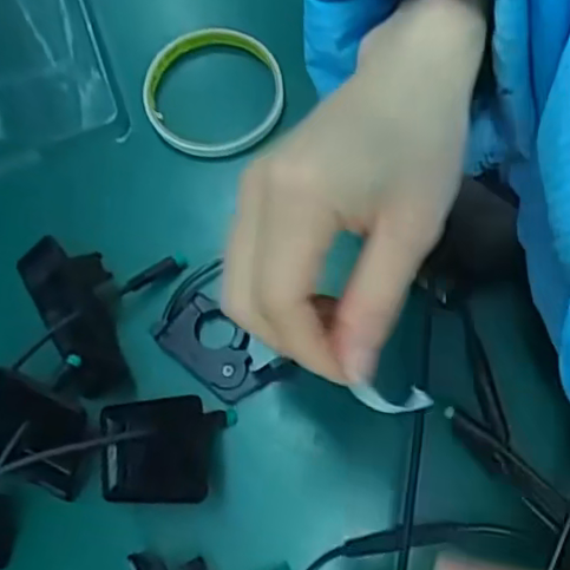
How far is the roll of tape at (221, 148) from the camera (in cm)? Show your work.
Edges: (142, 92), (284, 92)
True size: about 8.8 cm
Size in pixels = 284 - 142 = 142 px
Focal length: about 730 px
Depth = focal length * true size / size in pixels = 730 * 8.8 / 142 = 45.2 cm
